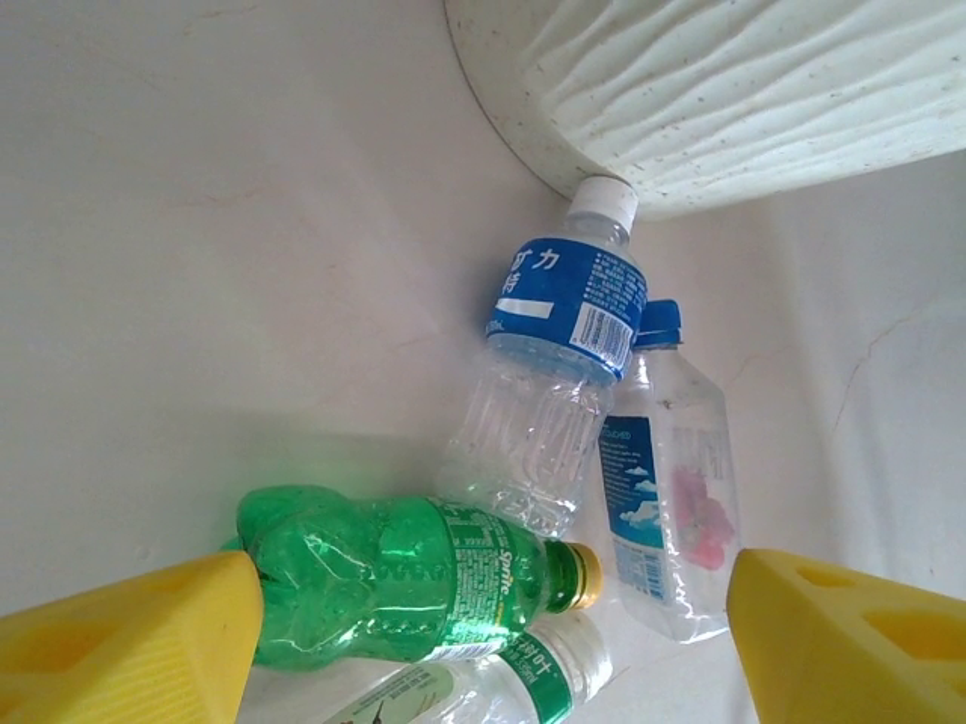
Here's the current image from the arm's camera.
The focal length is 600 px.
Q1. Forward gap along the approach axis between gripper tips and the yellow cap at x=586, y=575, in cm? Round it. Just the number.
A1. 13

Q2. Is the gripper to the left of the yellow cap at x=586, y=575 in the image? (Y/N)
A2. Y

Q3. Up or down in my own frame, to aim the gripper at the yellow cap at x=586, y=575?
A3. down

